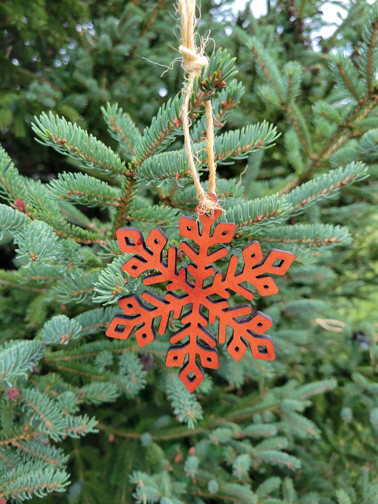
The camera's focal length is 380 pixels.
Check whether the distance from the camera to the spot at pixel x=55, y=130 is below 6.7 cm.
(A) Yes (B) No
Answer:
(B)
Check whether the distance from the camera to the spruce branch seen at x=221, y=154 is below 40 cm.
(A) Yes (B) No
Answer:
(A)
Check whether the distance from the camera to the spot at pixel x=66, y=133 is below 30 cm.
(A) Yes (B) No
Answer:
(A)
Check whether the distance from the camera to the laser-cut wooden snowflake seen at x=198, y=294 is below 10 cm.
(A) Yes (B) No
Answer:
(B)
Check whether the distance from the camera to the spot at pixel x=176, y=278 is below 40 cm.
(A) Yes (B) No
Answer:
(A)
